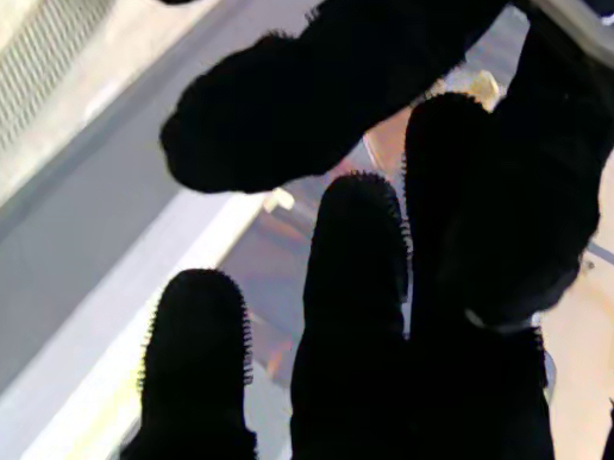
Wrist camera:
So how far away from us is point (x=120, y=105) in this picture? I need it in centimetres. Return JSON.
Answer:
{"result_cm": 52.8}
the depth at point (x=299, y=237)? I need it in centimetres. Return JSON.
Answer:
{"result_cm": 49.7}
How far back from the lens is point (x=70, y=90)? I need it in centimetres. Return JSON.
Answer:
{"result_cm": 46.3}
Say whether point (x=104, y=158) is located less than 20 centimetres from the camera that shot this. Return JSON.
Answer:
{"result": false}
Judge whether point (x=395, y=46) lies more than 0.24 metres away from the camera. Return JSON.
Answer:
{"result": false}
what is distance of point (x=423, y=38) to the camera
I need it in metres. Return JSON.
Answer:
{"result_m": 0.100}
